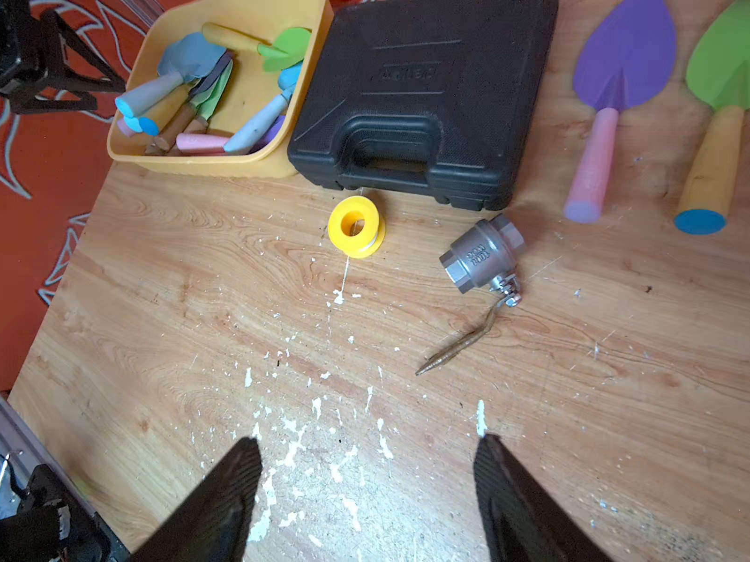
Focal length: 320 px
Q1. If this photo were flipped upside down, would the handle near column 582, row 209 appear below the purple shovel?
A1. no

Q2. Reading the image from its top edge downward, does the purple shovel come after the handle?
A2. no

